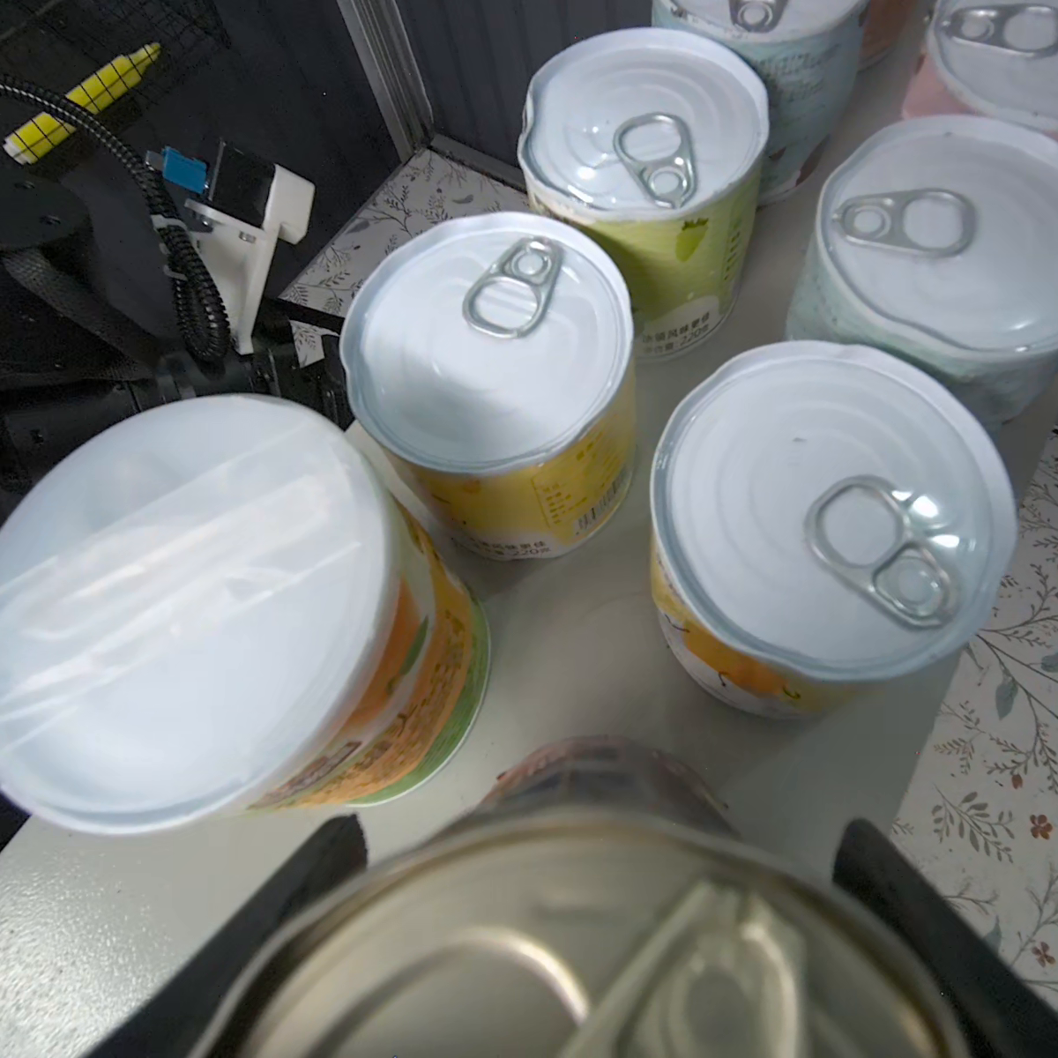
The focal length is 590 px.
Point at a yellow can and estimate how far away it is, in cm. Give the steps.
Pixel: (487, 328)
Edges: (351, 391), (633, 381)
Size in pixels = √((633 − 351)² + (391 − 381)²) = 282 px
Real size ≈ 6.8 cm
Distance = focal length × real size ÷ size in pixels = 590 × 6.8 ÷ 282 = 14.2 cm
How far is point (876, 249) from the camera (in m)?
0.150
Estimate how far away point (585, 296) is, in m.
0.152
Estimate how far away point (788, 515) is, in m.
0.124
